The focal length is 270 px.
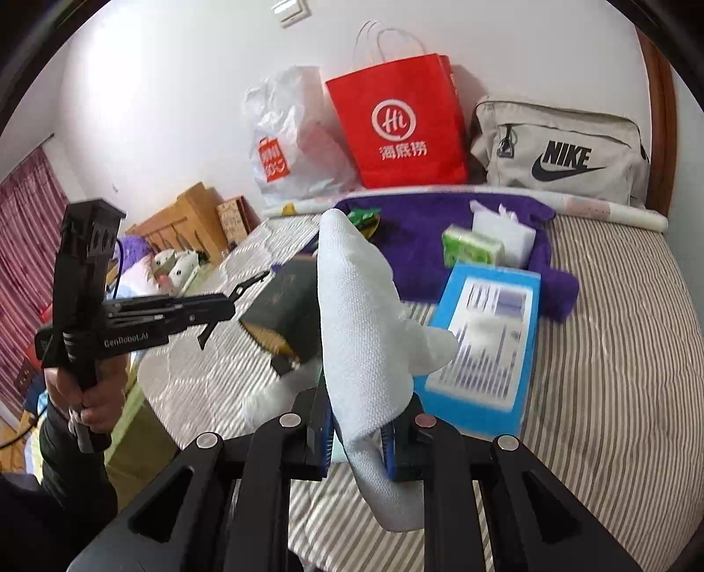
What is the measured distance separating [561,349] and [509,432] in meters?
0.134

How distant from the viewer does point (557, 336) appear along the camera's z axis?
21.9 cm

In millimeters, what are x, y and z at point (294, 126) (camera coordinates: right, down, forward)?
(-130, -354, 461)

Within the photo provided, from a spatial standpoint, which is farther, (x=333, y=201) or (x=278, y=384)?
(x=333, y=201)

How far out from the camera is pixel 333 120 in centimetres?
51.0

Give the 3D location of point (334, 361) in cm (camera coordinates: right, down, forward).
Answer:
(-0.8, 2.0, 8.7)

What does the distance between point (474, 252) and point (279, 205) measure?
1.661ft

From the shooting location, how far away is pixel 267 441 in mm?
65

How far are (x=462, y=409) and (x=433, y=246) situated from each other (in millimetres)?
264

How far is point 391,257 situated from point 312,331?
15.8 centimetres

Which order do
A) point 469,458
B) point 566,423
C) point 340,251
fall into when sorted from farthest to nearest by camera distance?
1. point 566,423
2. point 340,251
3. point 469,458

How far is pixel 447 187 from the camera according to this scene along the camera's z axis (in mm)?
423

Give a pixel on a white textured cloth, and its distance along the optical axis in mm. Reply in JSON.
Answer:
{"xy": [357, 317], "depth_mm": 88}

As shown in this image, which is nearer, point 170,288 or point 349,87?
point 349,87

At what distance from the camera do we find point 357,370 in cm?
8.1

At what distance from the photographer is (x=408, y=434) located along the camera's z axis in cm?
7.4

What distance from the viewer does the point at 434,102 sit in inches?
14.50

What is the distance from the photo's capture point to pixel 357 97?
16.17 inches
